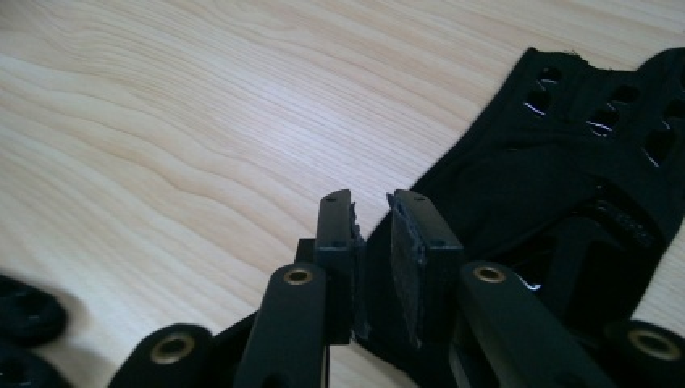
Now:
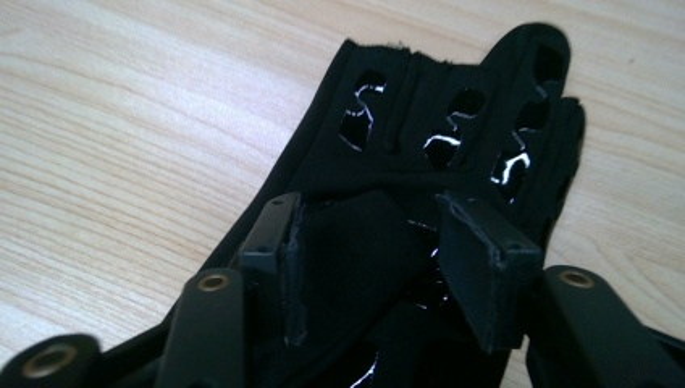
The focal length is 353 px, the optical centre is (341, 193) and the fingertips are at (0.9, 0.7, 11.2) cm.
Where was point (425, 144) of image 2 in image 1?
[590, 119]
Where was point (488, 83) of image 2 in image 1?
[643, 83]
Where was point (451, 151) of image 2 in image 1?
[610, 125]
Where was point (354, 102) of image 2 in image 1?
[537, 87]
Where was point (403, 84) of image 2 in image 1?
[573, 79]
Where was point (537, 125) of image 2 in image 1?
[681, 115]
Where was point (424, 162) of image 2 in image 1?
[589, 130]
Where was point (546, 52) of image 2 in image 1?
out of view
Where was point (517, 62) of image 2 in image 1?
[666, 72]
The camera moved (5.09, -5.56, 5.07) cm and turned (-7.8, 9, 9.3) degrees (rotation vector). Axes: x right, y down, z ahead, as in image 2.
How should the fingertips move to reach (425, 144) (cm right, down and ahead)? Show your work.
In image 1: (590, 119)
Lens distortion: small
With the camera's turn undone = (590, 119) rotated by (7.8, -9, -9.3) degrees = (506, 42)
Shift in y = 42 − 144 = -102 px
Pixels from centre = 42 − 193 = -151 px
Depth = (focal length × move down − pixels from centre × move ahead) ÷ shift = (353 × (-5.56) − (-151) × 5.07) ÷ (-102) = (-1962.68 − (-765.57)) ÷ (-102) = -1197.11 ÷ (-102) = 11.7 cm
Right of the camera = (x − centre x) × depth ÷ focal length = (425 − 341) × 11.7 ÷ 353 = 2.8 cm
Down from the camera = (y − centre y) × depth ÷ focal length = (144 − 193) × 11.7 ÷ 353 = -1.6 cm
Offset = (right, down, depth) − fingertips = (2.8, -1.6, 11.7) − (0.9, 0.7, 11.2) = (1.9, -2.3, 0.5) cm
Between the fingers? no
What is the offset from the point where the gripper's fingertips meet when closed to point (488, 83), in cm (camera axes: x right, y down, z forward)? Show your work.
In image 1: (643, 83)
Lens distortion: small
With the camera's turn undone = (643, 83) rotated by (7.8, -9, -9.3) degrees = (549, 2)
Shift in y = 2 − 83 = -81 px
Pixels from centre = 2 − 193 = -191 px
Depth = (focal length × move down − pixels from centre × move ahead) ÷ shift = (353 × (-5.56) − (-191) × 5.07) ÷ (-81) = (-1962.68 − (-968.37)) ÷ (-81) = -994.31 ÷ (-81) = 12.3 cm
Right of the camera = (x − centre x) × depth ÷ focal length = (488 − 341) × 12.3 ÷ 353 = 5.1 cm
Down from the camera = (y − centre y) × depth ÷ focal length = (83 − 193) × 12.3 ÷ 353 = -3.8 cm
Offset = (right, down, depth) − fingertips = (5.1, -3.8, 12.3) − (0.9, 0.7, 11.2) = (4.2, -4.5, 1.1) cm
Between the fingers? no
